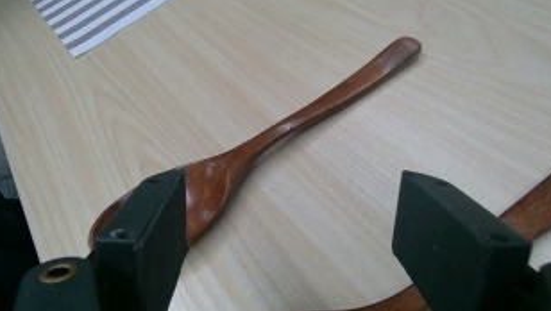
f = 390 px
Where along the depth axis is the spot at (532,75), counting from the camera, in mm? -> Maybe 184 mm.
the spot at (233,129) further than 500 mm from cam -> No
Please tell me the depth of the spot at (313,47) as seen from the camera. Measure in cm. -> Roughly 23.0 cm from the viewpoint.
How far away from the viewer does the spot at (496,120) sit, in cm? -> Somewhere near 17.4 cm.
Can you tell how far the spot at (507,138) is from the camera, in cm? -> It's 16.8 cm away.
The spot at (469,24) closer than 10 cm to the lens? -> No
